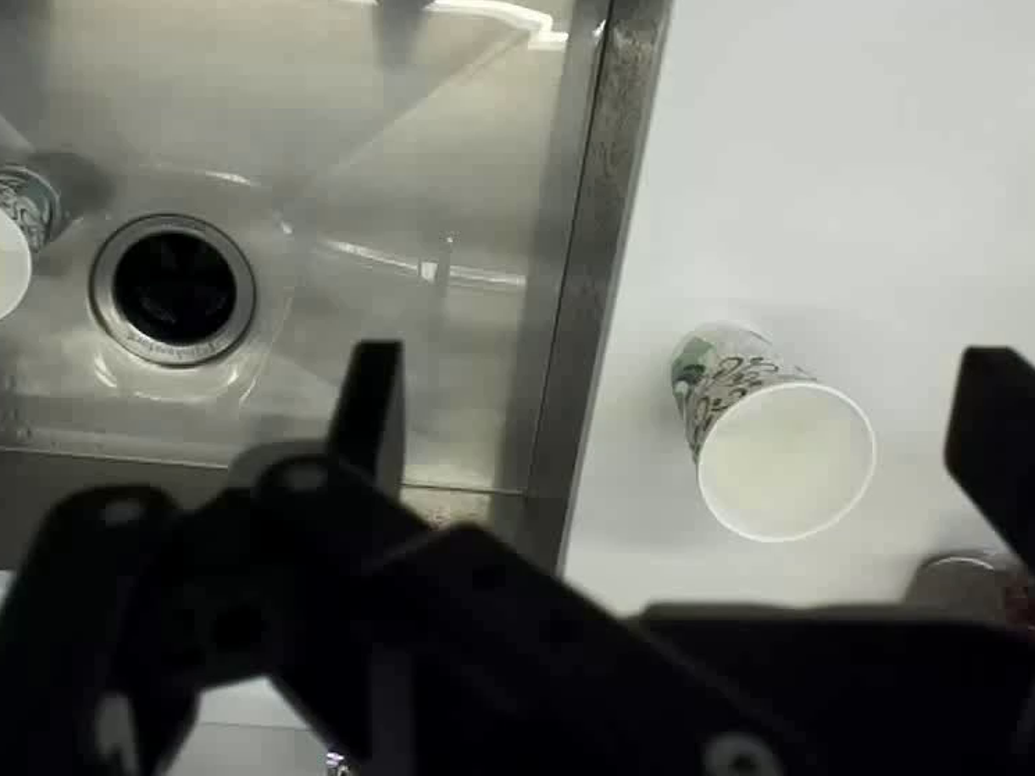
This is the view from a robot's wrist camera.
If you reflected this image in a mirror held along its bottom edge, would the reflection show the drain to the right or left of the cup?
left

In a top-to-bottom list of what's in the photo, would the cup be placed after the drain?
yes

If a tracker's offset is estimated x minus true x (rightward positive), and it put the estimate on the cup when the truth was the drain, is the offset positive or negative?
positive

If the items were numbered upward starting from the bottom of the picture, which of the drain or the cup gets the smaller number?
the cup

